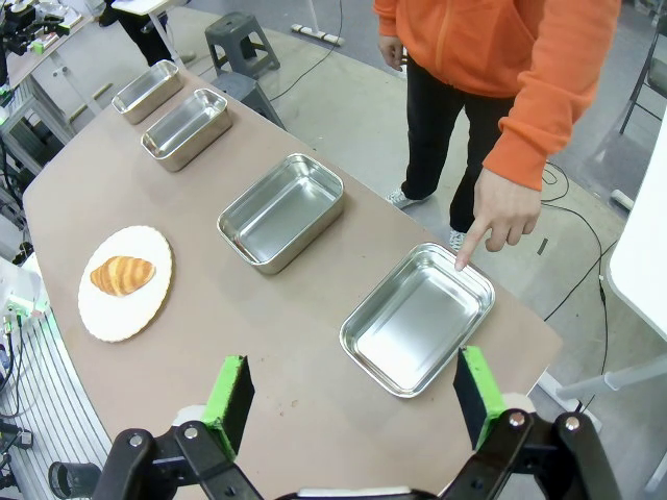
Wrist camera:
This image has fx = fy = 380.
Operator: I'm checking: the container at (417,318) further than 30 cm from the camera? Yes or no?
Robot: yes
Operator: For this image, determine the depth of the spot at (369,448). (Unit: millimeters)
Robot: 434 mm
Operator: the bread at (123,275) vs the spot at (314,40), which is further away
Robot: the spot at (314,40)
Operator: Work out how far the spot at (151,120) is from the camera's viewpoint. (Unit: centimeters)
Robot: 80.6 cm
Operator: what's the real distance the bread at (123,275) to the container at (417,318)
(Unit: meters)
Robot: 0.477 m
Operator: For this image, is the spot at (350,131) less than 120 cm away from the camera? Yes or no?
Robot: no
